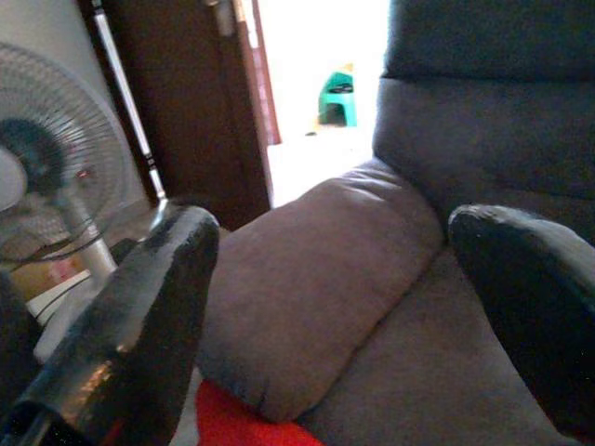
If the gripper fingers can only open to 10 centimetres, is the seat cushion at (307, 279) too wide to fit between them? Yes
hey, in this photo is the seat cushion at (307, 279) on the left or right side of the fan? Right
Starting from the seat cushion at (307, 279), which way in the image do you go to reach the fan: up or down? Up
